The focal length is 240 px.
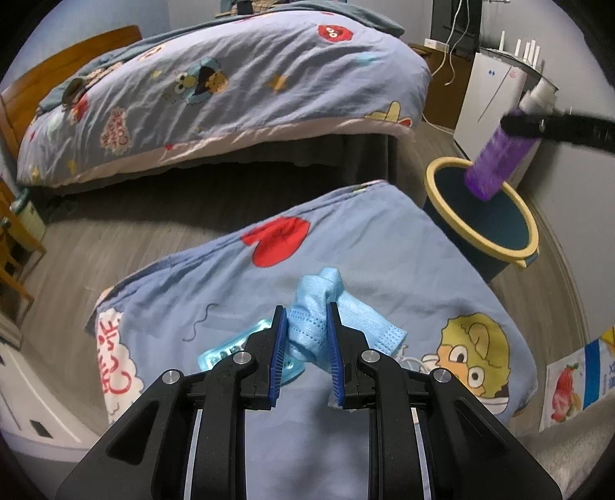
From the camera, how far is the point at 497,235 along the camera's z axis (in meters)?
0.417

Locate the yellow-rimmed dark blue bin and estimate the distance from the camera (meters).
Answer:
(500, 227), 0.407 meters

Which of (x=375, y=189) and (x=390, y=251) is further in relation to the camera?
(x=375, y=189)

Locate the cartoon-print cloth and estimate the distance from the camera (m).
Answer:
[404, 269], 0.283 m

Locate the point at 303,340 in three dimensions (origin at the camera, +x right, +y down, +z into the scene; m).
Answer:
(-0.002, 0.041, 0.109)

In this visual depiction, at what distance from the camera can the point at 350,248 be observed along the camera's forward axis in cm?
30.3

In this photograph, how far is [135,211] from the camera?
0.686m

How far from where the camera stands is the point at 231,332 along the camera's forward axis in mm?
238

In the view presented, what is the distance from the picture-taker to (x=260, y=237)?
297 mm

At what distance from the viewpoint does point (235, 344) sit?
0.226m

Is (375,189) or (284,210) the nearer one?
(375,189)

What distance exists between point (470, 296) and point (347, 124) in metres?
0.330

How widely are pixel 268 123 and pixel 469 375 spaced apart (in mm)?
525

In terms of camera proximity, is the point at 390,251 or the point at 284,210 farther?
the point at 284,210

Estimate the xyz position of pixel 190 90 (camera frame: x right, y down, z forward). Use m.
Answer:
(-0.277, -0.387, 0.412)

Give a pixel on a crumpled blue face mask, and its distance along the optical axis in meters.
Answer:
(310, 309), 0.118 meters

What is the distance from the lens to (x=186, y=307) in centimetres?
25.0

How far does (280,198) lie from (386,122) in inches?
16.97

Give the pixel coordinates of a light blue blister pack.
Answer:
(231, 348)

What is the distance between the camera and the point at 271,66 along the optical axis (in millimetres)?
371

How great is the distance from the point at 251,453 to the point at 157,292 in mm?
213
